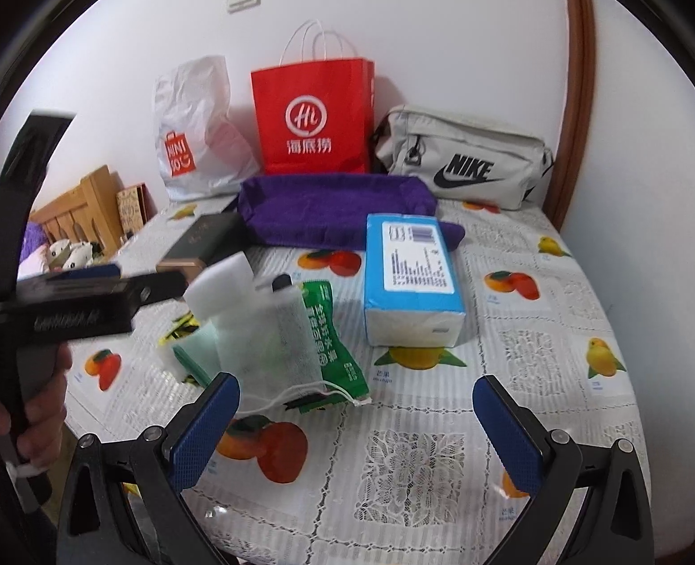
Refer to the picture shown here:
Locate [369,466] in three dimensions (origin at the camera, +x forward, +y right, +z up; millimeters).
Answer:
(174, 16, -138)

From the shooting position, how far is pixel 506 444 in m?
0.070

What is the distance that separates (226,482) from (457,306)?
0.802 feet

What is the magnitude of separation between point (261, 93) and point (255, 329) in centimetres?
48.8

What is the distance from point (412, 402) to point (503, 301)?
0.178 meters

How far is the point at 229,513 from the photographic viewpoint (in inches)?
5.51

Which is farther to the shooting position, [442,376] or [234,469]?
[442,376]

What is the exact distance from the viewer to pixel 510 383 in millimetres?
215

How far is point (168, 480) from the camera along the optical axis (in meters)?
0.046

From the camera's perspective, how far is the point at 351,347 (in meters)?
0.261

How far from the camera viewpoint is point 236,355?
0.214 metres

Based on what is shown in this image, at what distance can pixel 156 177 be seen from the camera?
71.4cm

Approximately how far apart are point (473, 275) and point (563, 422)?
8.58 inches

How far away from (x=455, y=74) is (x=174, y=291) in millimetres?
664

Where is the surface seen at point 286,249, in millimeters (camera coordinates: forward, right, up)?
(387, -88, 47)

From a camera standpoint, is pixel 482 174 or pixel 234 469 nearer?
pixel 234 469

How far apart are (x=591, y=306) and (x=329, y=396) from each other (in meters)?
0.386

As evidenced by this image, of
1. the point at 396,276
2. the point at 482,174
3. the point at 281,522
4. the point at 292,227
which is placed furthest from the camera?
the point at 482,174

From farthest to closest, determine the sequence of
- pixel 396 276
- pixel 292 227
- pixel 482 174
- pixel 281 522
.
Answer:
1. pixel 482 174
2. pixel 292 227
3. pixel 396 276
4. pixel 281 522

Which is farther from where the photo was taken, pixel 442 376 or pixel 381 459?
pixel 442 376

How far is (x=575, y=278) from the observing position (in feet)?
1.073

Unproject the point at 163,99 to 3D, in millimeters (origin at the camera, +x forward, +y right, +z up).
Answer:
(381, -386, 386)

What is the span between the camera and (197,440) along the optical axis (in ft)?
0.221
